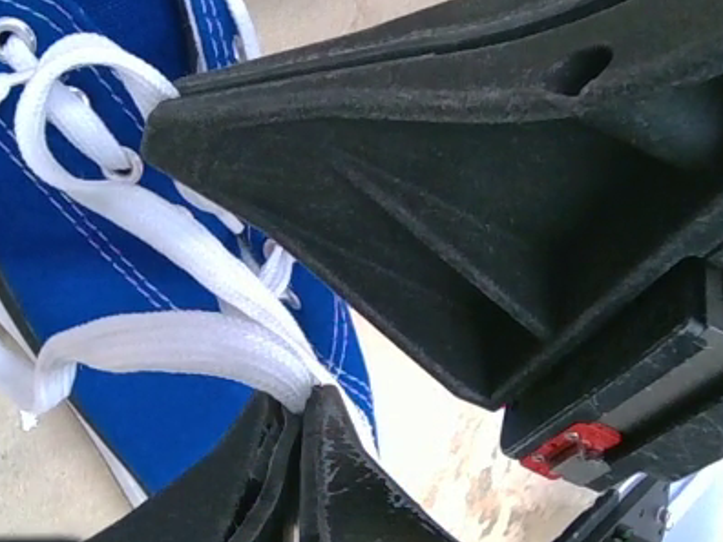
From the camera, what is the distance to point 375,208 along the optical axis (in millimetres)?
133

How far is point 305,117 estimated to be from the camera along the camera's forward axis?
4.87 inches

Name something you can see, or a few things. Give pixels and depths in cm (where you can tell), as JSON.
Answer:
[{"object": "white lace", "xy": [159, 345]}, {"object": "shoe", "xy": [50, 172], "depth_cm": 16.1}]

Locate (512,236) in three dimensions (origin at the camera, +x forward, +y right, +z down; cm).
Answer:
(12.5, 2.4, -0.5)

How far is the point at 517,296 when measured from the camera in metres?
0.125

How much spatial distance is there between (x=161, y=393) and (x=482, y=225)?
111 millimetres

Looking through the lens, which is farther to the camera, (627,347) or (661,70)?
(627,347)

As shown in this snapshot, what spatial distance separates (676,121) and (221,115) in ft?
0.231

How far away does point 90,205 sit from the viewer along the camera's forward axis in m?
0.168

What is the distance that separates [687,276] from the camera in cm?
10.4

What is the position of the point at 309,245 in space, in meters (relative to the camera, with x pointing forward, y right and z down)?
(0.143, -0.010, -0.005)

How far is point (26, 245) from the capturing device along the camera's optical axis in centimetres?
17.1

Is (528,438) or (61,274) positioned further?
(61,274)

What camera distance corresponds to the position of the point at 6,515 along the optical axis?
214 millimetres

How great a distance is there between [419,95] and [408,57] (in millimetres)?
14

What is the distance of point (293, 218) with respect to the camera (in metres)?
0.141

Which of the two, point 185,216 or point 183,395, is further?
point 183,395

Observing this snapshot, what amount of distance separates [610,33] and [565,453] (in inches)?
2.65
